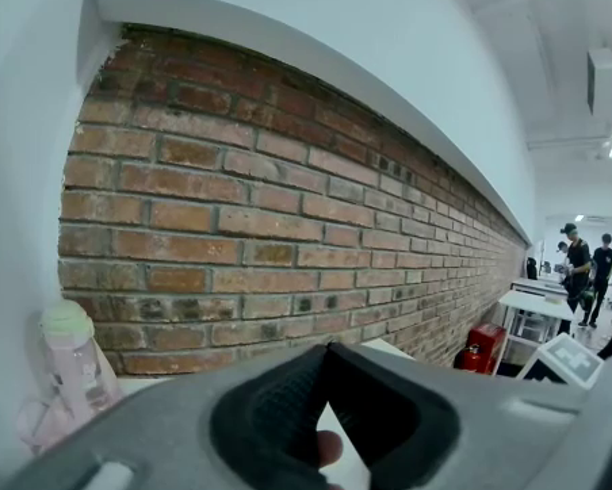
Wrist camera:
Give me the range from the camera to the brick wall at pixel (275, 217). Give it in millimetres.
around 433 mm

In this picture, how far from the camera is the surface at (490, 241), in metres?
around 1.193 m

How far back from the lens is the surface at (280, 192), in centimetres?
around 43.4 cm

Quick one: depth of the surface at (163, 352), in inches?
around 13.4 in

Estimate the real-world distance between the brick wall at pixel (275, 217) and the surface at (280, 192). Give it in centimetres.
around 5.4 cm

